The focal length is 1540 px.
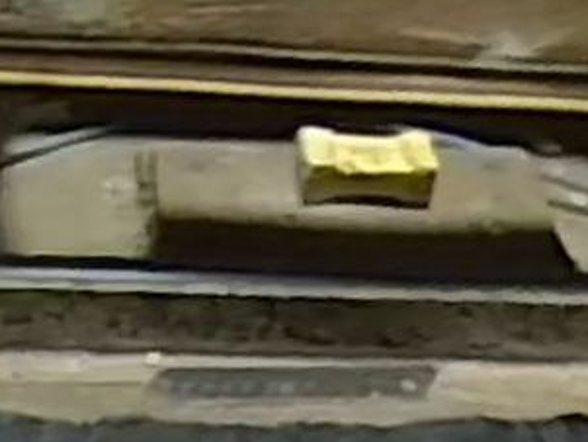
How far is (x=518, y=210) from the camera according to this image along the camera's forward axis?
1.863ft

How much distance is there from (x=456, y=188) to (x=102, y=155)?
0.134 m

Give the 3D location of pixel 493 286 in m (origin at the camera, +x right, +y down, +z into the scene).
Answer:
(0.067, 0.022, 0.528)

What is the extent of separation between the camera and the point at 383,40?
0.467 meters

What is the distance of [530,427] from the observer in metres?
0.500

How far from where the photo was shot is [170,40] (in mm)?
453

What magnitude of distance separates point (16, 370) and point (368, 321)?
11.8 cm

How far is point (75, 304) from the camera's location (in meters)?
0.491

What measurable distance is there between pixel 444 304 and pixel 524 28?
0.330 feet

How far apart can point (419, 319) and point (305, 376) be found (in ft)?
0.142

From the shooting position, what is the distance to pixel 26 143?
0.589 meters

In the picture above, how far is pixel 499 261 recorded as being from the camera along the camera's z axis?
1.797 ft

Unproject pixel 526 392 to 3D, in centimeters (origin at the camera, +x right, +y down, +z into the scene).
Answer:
(7.7, 5.7, 51.8)

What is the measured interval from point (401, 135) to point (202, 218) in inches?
3.11

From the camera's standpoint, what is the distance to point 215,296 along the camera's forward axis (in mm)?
507

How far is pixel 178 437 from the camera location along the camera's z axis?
1.559 feet

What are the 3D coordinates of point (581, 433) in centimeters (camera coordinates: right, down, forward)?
(9.2, 6.8, 50.1)

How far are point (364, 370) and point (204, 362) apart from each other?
0.054m
